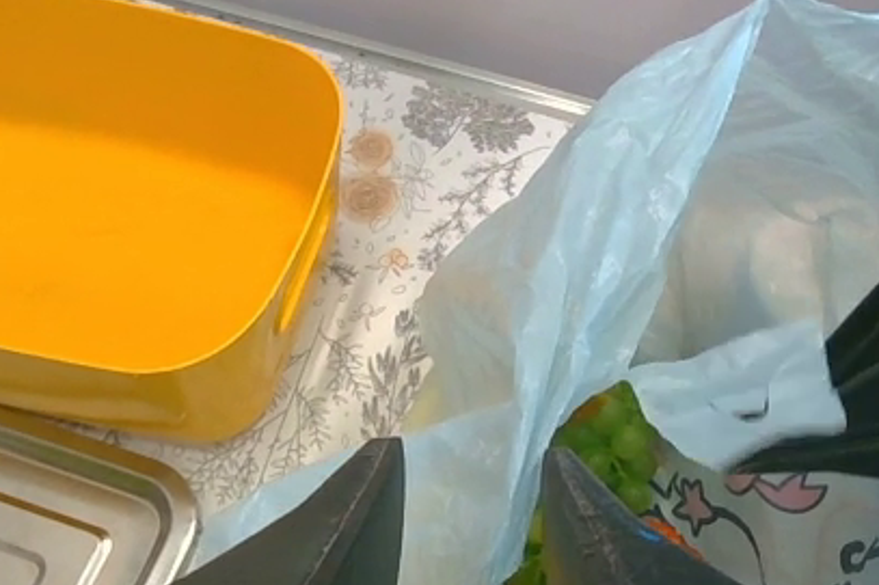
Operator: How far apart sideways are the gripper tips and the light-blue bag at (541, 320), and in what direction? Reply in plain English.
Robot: To be in line with the light-blue bag at (541, 320), the fingertips should slide 0.6 inches to the right.
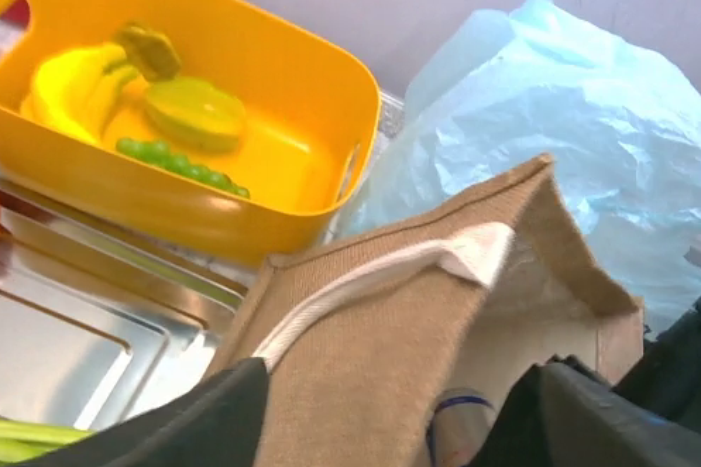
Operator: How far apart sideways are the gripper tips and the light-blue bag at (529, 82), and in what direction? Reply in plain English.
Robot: To be in line with the light-blue bag at (529, 82), the fingertips should slide 3.5 inches to the right.
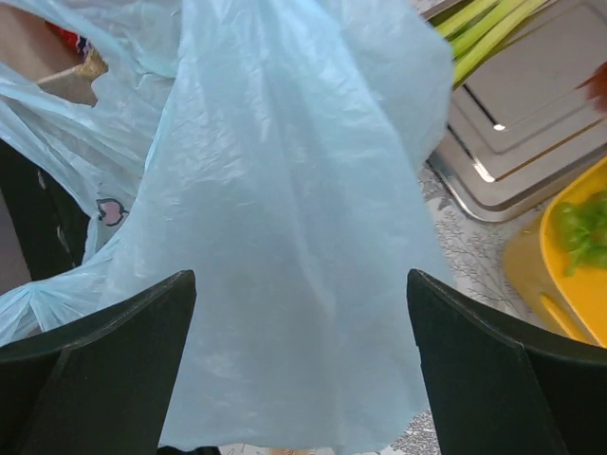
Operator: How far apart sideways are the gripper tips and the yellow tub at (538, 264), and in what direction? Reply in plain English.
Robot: To be in line with the yellow tub at (538, 264), the fingertips should slide 7.0 inches to the right.
